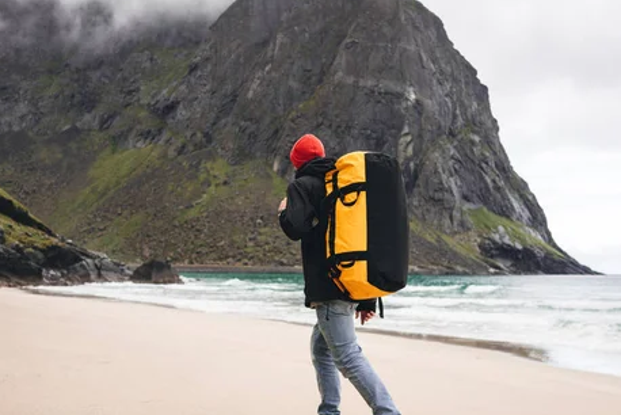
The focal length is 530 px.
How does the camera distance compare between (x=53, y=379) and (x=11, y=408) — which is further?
(x=53, y=379)

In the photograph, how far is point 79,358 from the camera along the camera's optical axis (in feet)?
20.9

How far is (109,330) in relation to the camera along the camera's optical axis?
1011 centimetres

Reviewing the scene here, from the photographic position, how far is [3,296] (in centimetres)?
1969

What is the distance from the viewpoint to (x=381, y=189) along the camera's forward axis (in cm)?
345

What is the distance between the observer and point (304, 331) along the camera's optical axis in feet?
42.7

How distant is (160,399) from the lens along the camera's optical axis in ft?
15.0

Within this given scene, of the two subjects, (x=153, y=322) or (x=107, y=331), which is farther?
(x=153, y=322)

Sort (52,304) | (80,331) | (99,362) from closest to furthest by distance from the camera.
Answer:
(99,362)
(80,331)
(52,304)

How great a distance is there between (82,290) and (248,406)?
102 feet

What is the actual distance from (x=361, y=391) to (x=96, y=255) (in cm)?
5378

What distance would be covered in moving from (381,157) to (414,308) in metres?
21.1

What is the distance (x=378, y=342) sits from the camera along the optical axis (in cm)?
1122

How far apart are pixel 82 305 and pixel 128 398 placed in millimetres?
14161

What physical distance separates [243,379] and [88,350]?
94.2 inches

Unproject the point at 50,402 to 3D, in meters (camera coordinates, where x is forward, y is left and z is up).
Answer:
(4.07, 1.94, -1.46)

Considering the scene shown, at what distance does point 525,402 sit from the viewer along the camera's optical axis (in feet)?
19.6

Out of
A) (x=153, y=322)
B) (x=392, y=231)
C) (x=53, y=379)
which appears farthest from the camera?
(x=153, y=322)

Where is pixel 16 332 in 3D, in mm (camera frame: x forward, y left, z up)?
(8133, 4350, -1869)

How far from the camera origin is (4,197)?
46161 millimetres

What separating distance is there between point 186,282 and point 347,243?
54.3 metres

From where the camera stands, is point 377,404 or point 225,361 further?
point 225,361

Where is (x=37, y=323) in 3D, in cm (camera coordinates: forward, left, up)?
(1000, 499, -213)
